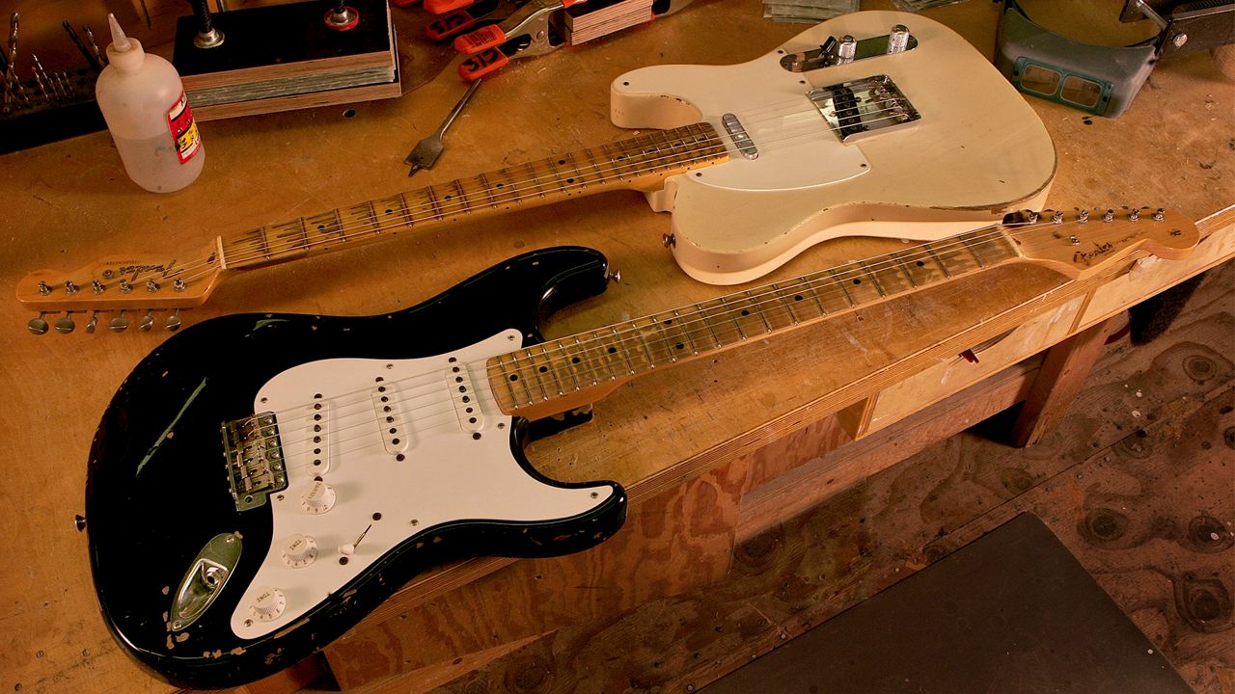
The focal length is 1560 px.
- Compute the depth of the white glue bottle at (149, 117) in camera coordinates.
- I'd say 1.46 m.
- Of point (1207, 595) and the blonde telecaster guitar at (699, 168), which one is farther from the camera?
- I'd go with point (1207, 595).
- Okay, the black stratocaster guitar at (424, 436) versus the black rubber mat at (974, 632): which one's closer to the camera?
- It's the black stratocaster guitar.
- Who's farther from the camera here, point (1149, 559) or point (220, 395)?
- Point (1149, 559) is further.
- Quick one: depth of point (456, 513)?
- Close to 1.27 m.
